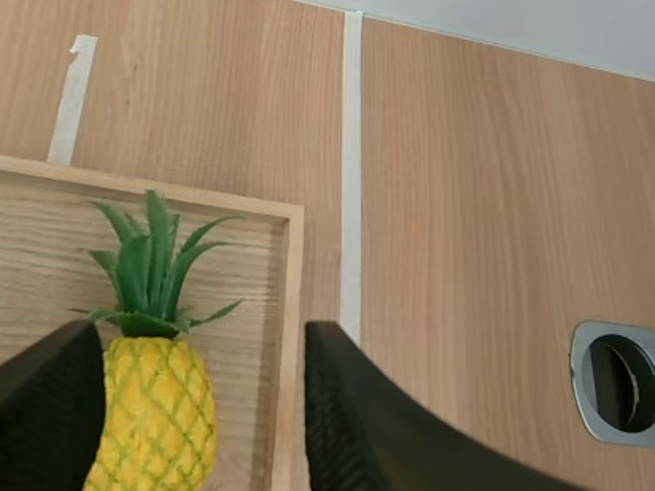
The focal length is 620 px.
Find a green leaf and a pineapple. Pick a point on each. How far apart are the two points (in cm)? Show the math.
Green leaf: at (134, 258), depth ≈ 25.4 cm
Pineapple: at (159, 440), depth ≈ 22.7 cm
Difference across the image ≈ 6.6 cm
Depth difference = 25.4 − 22.7 = 2.7 cm
Total distance = √(difference across the image² + depth difference²) = √(6.6² + 2.7²) = 7.1 cm
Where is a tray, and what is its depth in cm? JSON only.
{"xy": [0, 228], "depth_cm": 29.8}
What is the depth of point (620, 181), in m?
0.417
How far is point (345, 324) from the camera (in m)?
0.332
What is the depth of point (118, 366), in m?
0.241
